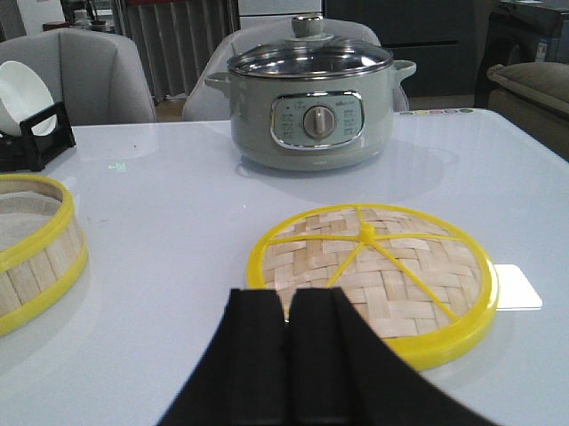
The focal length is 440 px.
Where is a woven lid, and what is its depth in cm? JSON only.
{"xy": [418, 279], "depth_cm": 35.2}
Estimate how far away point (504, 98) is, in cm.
152.6
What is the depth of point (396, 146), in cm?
69.8
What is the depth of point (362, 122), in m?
0.571
